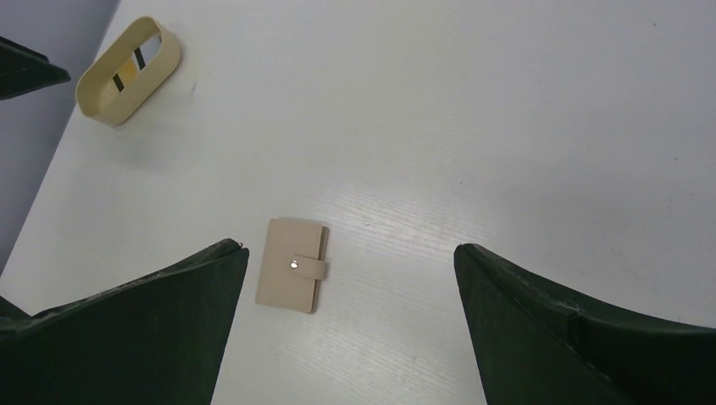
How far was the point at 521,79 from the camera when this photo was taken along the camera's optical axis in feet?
1.328

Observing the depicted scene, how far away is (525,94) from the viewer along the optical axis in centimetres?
40.0

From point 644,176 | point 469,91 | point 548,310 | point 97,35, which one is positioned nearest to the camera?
point 548,310

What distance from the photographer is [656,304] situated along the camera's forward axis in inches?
12.76

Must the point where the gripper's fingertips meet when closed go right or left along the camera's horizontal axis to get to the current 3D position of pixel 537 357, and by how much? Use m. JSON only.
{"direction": "right", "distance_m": 0.044}

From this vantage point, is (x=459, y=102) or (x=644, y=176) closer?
(x=644, y=176)

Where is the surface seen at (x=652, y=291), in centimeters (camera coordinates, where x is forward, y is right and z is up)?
(32.7, 27.0, -8.2)

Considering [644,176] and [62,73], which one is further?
[62,73]

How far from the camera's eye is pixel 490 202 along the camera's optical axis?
15.32 inches

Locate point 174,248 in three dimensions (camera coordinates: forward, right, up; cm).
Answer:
(51.7, -25.8, -6.8)

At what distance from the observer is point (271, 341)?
43.9 centimetres

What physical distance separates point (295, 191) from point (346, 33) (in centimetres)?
22.8

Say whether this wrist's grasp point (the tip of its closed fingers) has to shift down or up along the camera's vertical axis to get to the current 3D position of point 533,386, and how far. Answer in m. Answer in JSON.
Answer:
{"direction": "down", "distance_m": 0.025}

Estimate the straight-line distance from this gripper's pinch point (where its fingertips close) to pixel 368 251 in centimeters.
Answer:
27.7

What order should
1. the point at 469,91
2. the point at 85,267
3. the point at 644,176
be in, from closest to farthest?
1. the point at 644,176
2. the point at 469,91
3. the point at 85,267

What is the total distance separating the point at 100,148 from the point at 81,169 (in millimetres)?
49

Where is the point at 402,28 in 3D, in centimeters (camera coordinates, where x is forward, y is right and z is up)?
(46.8, 6.1, 22.3)

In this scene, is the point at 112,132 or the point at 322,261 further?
the point at 112,132

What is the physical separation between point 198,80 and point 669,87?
0.601 meters

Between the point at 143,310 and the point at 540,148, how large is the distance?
0.398m

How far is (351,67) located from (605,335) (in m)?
0.468

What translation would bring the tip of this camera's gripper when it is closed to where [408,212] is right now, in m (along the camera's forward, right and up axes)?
(0.268, 0.063, 0.005)

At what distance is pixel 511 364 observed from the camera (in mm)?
96

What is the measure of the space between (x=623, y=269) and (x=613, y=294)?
0.084ft

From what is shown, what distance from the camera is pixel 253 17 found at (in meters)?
0.558

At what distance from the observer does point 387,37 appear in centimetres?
47.2

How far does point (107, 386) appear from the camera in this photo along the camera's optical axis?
0.067 m
